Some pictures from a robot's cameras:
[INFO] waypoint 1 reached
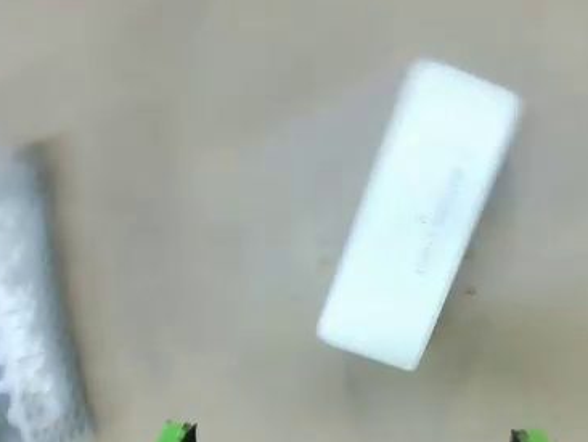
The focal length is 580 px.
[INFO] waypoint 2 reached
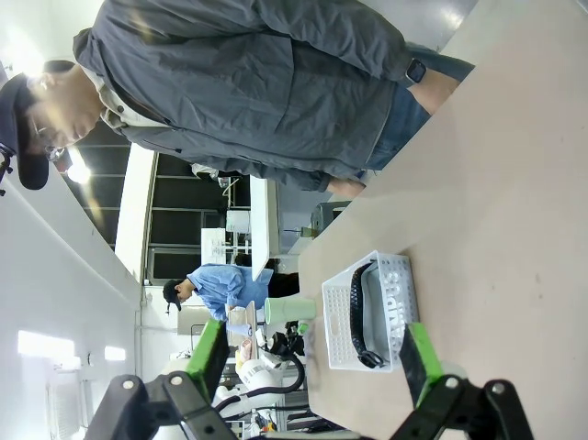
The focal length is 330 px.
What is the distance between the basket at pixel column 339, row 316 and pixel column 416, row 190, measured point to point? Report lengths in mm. The distance from the basket at pixel column 339, row 316 to pixel column 416, row 190 is 378 millimeters.
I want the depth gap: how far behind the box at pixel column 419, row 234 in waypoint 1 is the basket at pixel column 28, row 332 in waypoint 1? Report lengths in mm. The difference in camera distance, the basket at pixel column 28, row 332 in waypoint 1 minus the box at pixel column 419, row 234 in waypoint 1, is 93 millimeters.
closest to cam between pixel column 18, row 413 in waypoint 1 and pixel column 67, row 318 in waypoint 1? Between pixel column 18, row 413 in waypoint 1 and pixel column 67, row 318 in waypoint 1, the lens is nearest to pixel column 18, row 413 in waypoint 1.
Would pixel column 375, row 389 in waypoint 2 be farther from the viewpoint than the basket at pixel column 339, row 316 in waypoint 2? nope
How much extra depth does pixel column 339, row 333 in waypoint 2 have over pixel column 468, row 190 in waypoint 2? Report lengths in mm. The distance from the camera to pixel column 339, row 333 in waypoint 2 exceeds that to pixel column 468, row 190 in waypoint 2 by 337 millimeters.
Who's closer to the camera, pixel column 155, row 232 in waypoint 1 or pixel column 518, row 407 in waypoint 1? Between pixel column 155, row 232 in waypoint 1 and pixel column 518, row 407 in waypoint 1, the one that comes first in depth is pixel column 518, row 407 in waypoint 1.
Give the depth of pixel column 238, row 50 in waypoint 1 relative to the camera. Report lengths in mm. The depth of pixel column 238, row 50 in waypoint 1 is 331 millimeters.
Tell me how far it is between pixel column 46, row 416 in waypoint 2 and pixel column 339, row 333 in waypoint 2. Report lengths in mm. The real-world distance between pixel column 46, row 416 in waypoint 2 and pixel column 339, row 333 in waypoint 2 is approximately 2517 millimeters.
